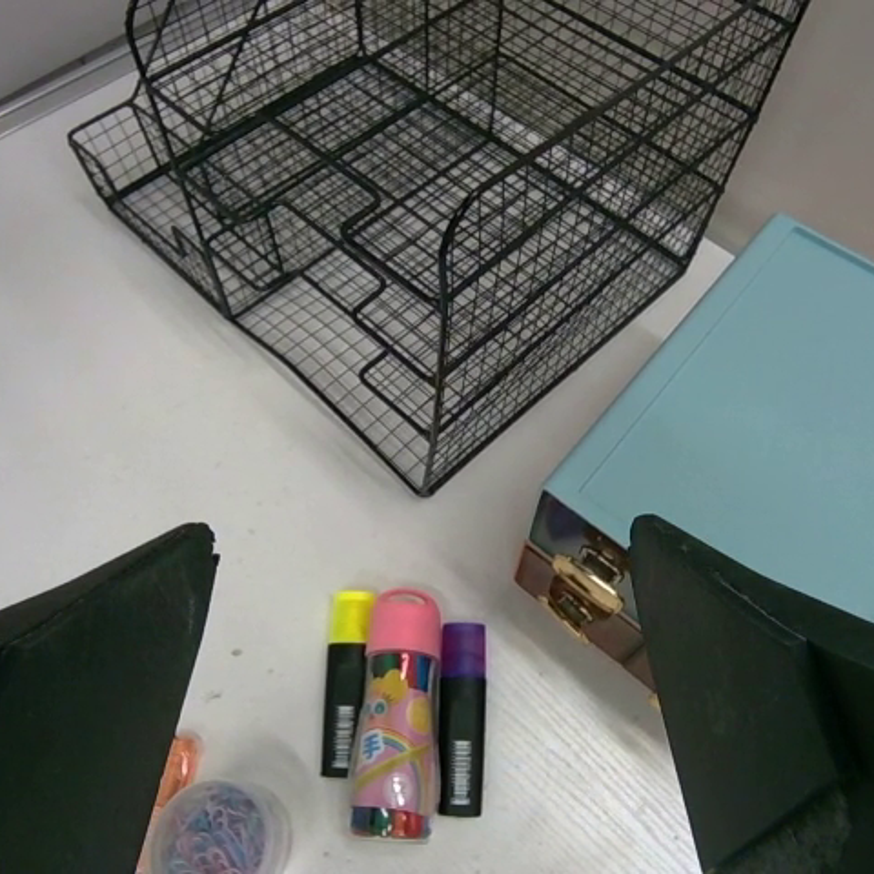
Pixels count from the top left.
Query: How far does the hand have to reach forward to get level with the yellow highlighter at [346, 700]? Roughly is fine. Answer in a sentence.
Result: The approach-axis offset between the TCP and the yellow highlighter at [346, 700] is 7 cm.
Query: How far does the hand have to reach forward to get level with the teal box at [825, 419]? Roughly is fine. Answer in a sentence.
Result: The approach-axis offset between the TCP and the teal box at [825, 419] is 15 cm.
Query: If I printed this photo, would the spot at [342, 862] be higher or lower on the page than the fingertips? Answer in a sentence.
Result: In the photo, the spot at [342, 862] appears lower than the fingertips.
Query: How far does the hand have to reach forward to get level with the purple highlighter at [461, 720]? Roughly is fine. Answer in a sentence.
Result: The approach-axis offset between the TCP and the purple highlighter at [461, 720] is 6 cm.
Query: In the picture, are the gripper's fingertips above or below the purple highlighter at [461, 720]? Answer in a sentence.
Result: In the picture, the gripper's fingertips are above the purple highlighter at [461, 720].
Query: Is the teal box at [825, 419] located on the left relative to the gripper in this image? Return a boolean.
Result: False
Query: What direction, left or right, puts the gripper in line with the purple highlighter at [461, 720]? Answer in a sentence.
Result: Relative to the gripper, the purple highlighter at [461, 720] is on the right.
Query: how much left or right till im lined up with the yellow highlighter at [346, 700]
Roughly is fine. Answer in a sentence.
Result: The lateral shift required before the jaws line up with the yellow highlighter at [346, 700] is 5 cm to the left.
